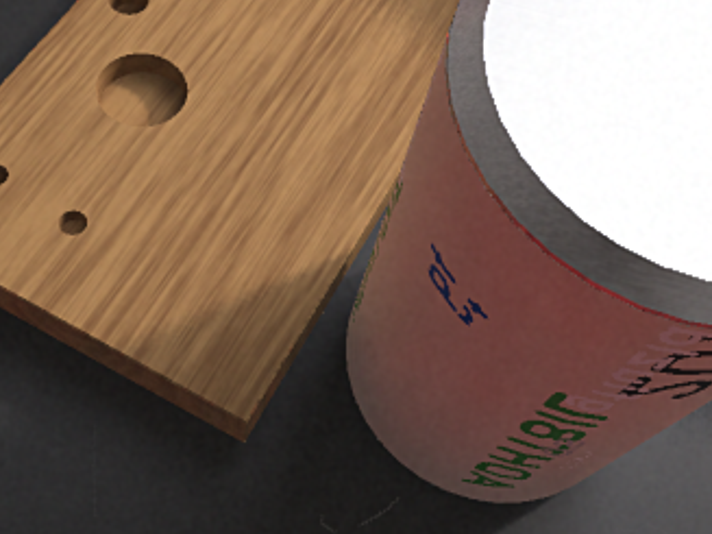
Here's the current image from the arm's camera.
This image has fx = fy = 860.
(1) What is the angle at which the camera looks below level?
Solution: 61 degrees.
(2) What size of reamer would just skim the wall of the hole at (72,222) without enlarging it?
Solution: 0.7 cm.
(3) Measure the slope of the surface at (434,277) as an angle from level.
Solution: 90 degrees.
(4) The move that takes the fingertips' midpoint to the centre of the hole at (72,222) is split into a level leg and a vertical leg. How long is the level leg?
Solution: 11.8 cm.
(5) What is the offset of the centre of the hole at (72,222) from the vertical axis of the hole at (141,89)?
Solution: 4.3 cm.
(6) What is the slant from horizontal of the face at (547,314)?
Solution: 90 degrees.
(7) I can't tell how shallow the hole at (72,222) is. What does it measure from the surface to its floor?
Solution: 0.4 cm.
